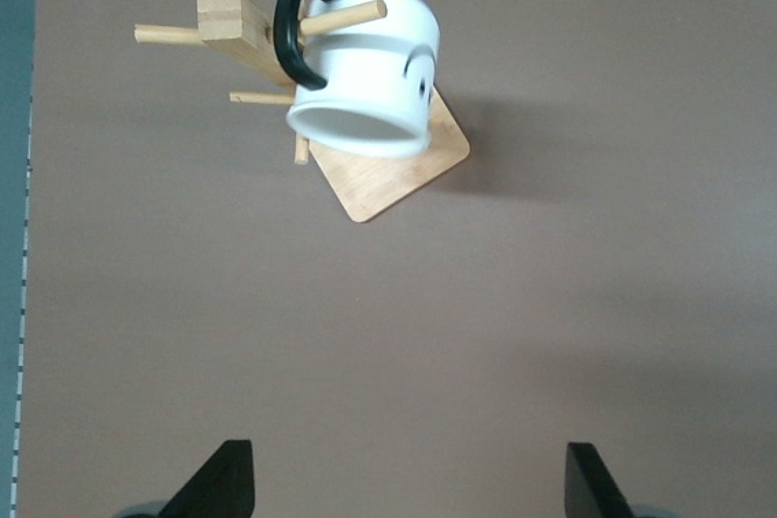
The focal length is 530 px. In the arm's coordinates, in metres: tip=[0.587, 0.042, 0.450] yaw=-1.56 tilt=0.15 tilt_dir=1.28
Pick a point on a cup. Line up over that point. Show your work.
Cup: pixel (369, 84)
Spot straight below the gripper: (490, 306)
Error right in the image ≈ -0.050 m
Error up in the image ≈ 0.164 m
Image right, in the arm's axes = (cos(yaw), sin(yaw)) = (cos(-1.56), sin(-1.56)) = (0.011, -1.000)
Image up, in the arm's axes = (-sin(yaw), cos(yaw)) = (1.000, 0.011)
Move = error right × image right + error up × image up = -0.050 × (0.011, -1.000) + 0.164 × (1.000, 0.011) = (0.163, 0.052) m
Target = tip + move = (0.587, 0.042) + (0.163, 0.052) = (0.750, 0.094) m
Distance to move = √(0.163² + 0.052²) = 0.171 m
Already lined up (within 0.02 m)? 0.171 ≥ 0.02, so no
